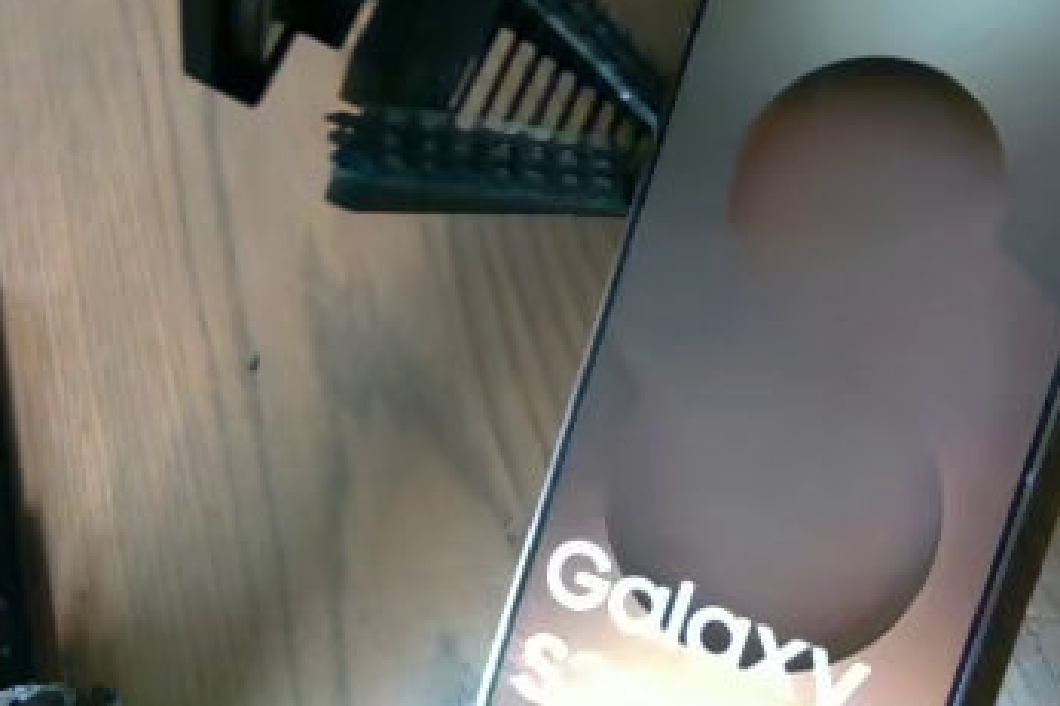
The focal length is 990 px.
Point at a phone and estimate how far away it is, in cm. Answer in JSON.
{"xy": [765, 594], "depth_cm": 17.1}
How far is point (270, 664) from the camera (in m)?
0.259
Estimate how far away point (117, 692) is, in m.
0.298
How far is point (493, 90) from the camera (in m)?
0.196
